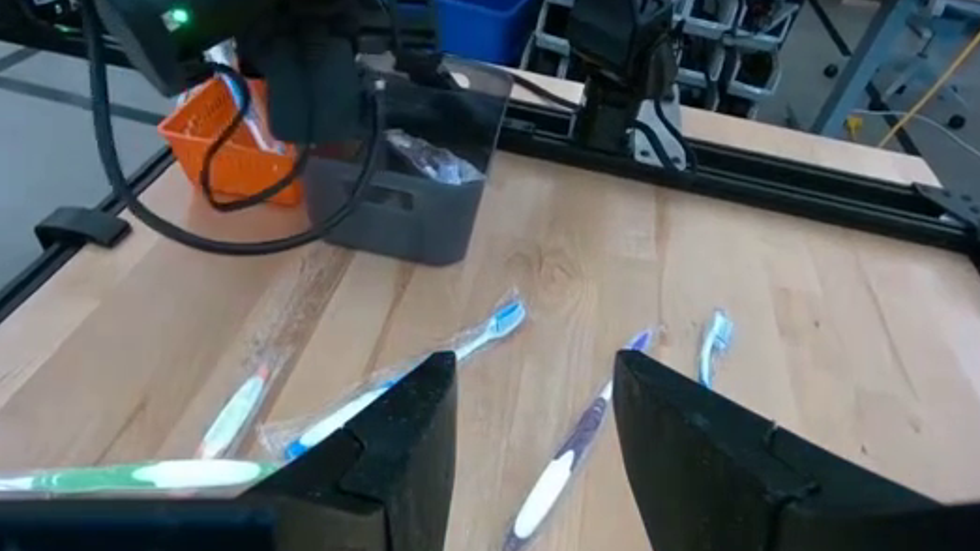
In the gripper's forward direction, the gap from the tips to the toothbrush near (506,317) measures 29 centimetres.
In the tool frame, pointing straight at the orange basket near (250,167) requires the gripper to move down.
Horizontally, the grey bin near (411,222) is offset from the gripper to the left.
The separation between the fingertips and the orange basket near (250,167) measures 41 centimetres.
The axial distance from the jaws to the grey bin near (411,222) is 32 centimetres.
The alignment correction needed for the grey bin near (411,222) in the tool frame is 6 centimetres left and 6 centimetres down.
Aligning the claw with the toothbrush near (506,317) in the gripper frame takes 1 centimetre to the right and 12 centimetres down.
